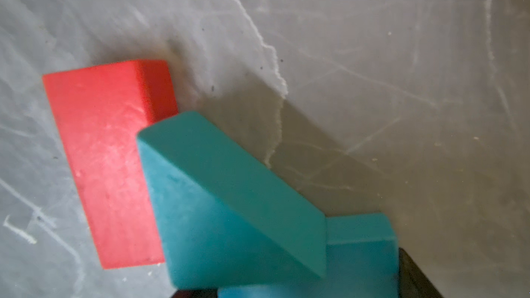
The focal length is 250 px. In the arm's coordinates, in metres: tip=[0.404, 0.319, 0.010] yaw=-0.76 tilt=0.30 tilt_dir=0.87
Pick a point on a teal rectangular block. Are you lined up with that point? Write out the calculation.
Teal rectangular block: at (359, 266)
Going straight down, the gripper lands at: (299, 260)
Gap right in the image ≈ 0.019 m
Gap up in the image ≈ 0.012 m (as if seen from straight overhead; perspective puts the point's pixel below the landing spot)
Image right, in the arm's axes = (cos(yaw), sin(yaw)) = (cos(-0.76), sin(-0.76)) = (0.725, -0.689)
Image up, in the arm's axes = (-sin(yaw), cos(yaw)) = (0.689, 0.725)
Move = gap right × image right + gap up × image up = 0.019 × (0.725, -0.689) + 0.012 × (0.689, 0.725) = (0.022, -0.004) m
New position = tip + move = (0.404, 0.319) + (0.022, -0.004) = (0.426, 0.315) m
Length of the move = √(0.022² + (-0.004)²) = 0.022 m
Lined up (within 0.02 m)? 0.022 ≥ 0.02, so no
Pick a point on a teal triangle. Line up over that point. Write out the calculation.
Teal triangle: at (223, 204)
Going straight down, the gripper lands at: (299, 260)
Gap right in the image ≈ -0.017 m
Gap up in the image ≈ 0.036 m
Image right, in the arm's axes = (cos(yaw), sin(yaw)) = (cos(-0.76), sin(-0.76)) = (0.725, -0.689)
Image up, in the arm's axes = (-sin(yaw), cos(yaw)) = (0.689, 0.725)
Move = gap right × image right + gap up × image up = -0.017 × (0.725, -0.689) + 0.036 × (0.689, 0.725) = (0.012, 0.038) m
New position = tip + move = (0.404, 0.319) + (0.012, 0.038) = (0.416, 0.357) m
Length of the move = √(0.012² + 0.038²) = 0.040 m
Lined up before moving (within 0.02 m)? 0.040 ≥ 0.02, so no
